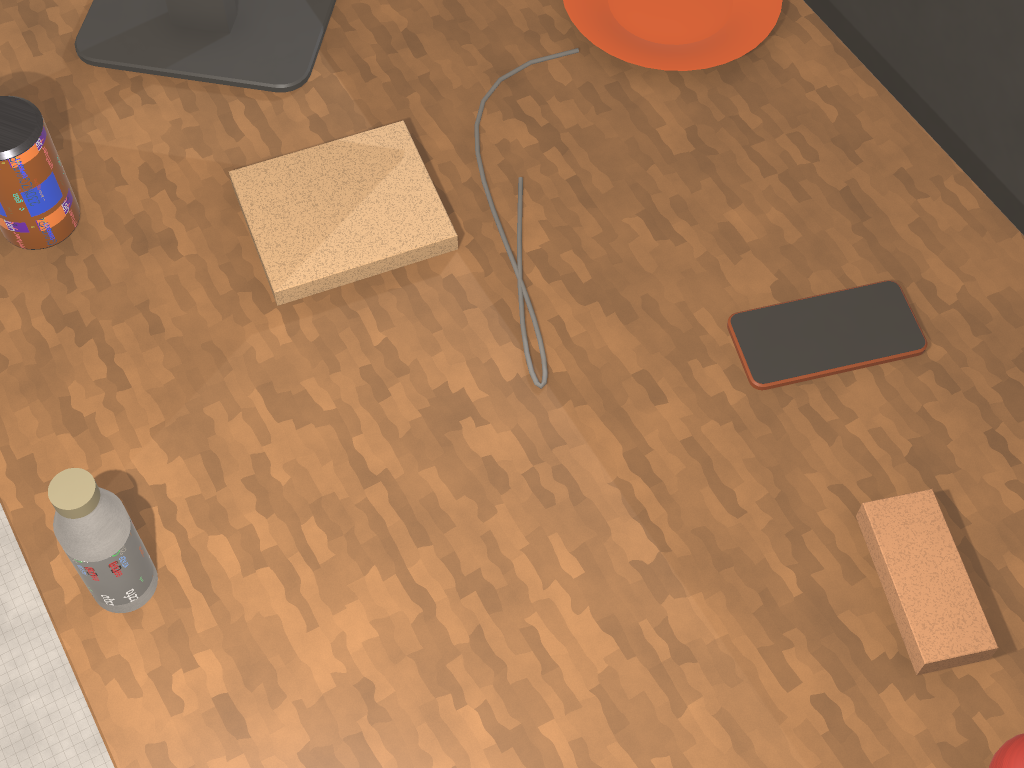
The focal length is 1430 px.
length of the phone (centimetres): 15
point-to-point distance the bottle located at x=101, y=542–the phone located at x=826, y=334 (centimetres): 58
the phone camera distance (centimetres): 115
